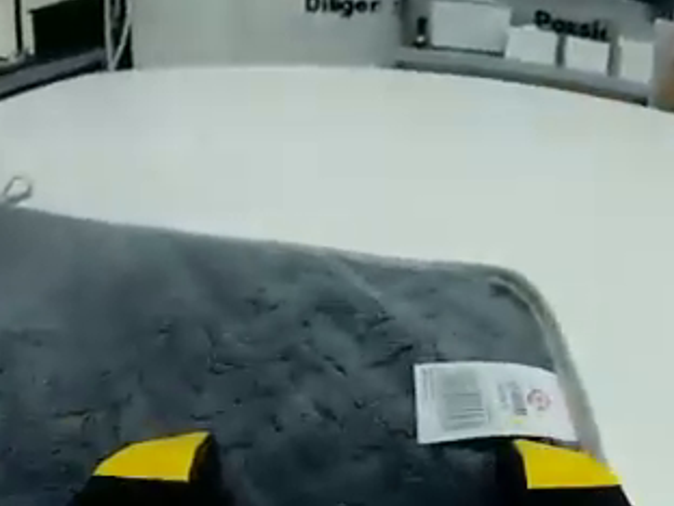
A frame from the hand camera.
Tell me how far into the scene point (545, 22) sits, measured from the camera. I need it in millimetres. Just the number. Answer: 2084
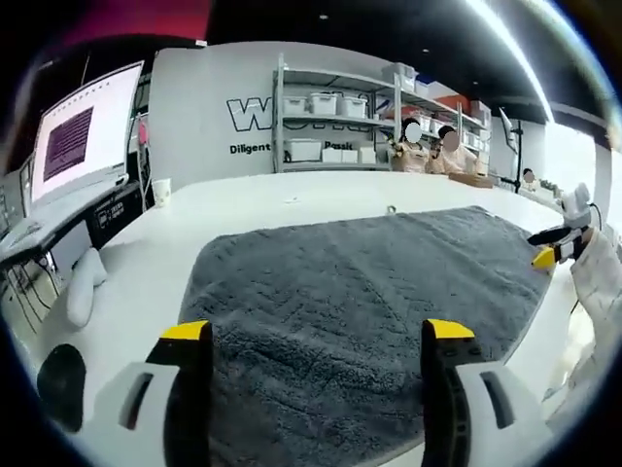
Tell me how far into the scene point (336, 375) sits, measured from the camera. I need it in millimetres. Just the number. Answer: 110
